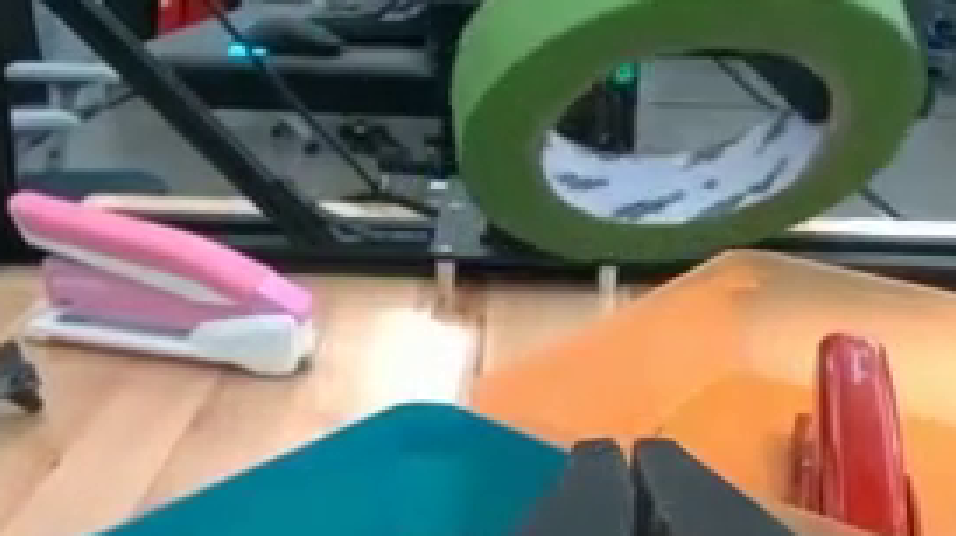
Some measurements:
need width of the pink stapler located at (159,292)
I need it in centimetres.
6.9 cm or so.
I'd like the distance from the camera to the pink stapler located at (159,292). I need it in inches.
About 23.9 in from the camera.
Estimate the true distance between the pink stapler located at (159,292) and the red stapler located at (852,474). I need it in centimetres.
~37.2 cm
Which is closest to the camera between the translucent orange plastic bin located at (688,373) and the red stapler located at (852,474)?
The red stapler.
